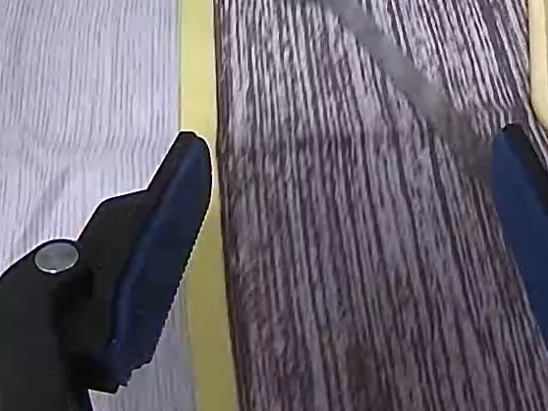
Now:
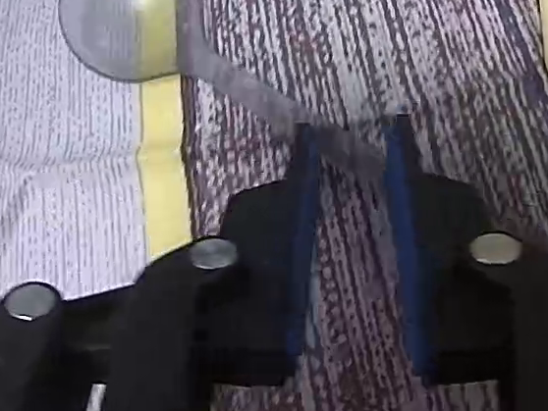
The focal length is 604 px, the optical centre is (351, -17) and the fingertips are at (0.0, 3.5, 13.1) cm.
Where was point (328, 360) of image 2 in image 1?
[336, 335]
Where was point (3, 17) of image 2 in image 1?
[47, 10]
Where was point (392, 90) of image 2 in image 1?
[401, 111]
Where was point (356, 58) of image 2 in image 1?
[372, 81]
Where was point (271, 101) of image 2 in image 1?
[297, 110]
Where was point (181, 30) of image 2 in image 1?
[219, 42]
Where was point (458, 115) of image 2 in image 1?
[456, 137]
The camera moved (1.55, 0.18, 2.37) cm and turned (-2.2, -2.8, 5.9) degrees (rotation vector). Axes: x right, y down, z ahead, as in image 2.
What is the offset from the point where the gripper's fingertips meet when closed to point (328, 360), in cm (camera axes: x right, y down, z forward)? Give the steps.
Match in image 1: (336, 335)
Lens distortion: too large to triangulate
Depth by eye ≈ 10.5 cm
Right of the camera ≈ -0.5 cm
Down from the camera ≈ 7.6 cm
From the fingertips = (right, down, depth) − fingertips = (-0.5, 7.6, 10.5) − (0.0, 3.5, 13.1) = (-0.5, 4.1, -2.6) cm
Between the fingers? no
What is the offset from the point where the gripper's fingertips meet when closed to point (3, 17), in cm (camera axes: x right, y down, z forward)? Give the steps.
Match in image 1: (47, 10)
Lens distortion: too large to triangulate
Depth by eye ≈ 16.0 cm
Right of the camera ≈ -10.5 cm
Down from the camera ≈ 1.0 cm
From the fingertips = (right, down, depth) − fingertips = (-10.5, 1.0, 16.0) − (0.0, 3.5, 13.1) = (-10.5, -2.5, 2.9) cm
Between the fingers? no
